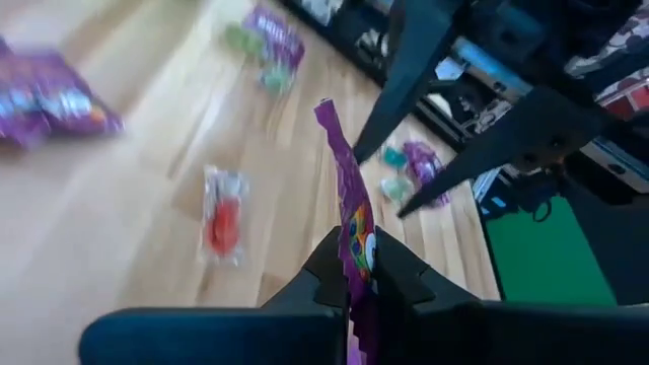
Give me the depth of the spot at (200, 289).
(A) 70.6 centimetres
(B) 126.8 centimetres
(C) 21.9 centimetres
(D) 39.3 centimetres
C
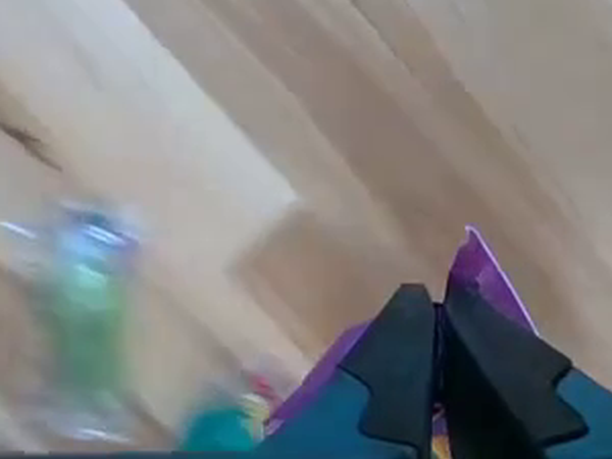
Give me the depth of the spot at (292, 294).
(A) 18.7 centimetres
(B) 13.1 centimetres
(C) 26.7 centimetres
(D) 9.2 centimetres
A
